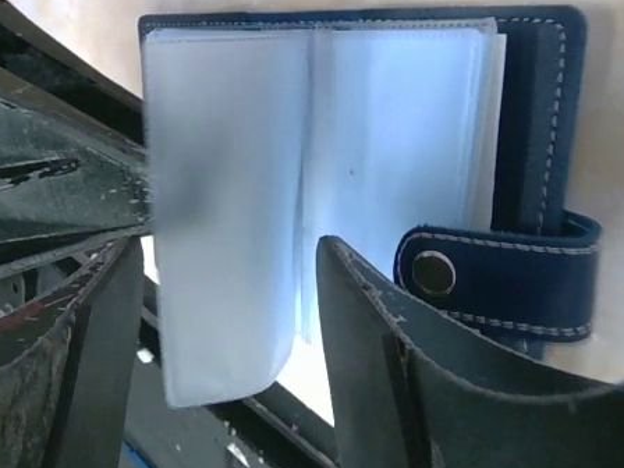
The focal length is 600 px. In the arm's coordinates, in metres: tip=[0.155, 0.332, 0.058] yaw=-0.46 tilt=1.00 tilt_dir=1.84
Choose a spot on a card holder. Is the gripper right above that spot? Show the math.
Card holder: pixel (532, 119)
Spot straight below the gripper: (272, 234)
Gap right in the picture: about 0.059 m
Gap up in the picture: about 0.035 m
Picture right, in the arm's axes = (cos(yaw), sin(yaw)) = (cos(-0.46), sin(-0.46)) = (0.896, -0.444)
Picture up, in the arm's axes = (-sin(yaw), cos(yaw)) = (0.444, 0.896)
Move = gap right * picture right + gap up * picture up = 0.059 * (0.896, -0.444) + 0.035 * (0.444, 0.896) = (0.068, 0.005) m
Goal = tip + move = (0.155, 0.332) + (0.068, 0.005) = (0.223, 0.337) m
Length of the move = sqrt(0.068^2 + 0.005^2) = 0.068 m
Lined up (within 0.02 m)? 0.068 >= 0.02, so no
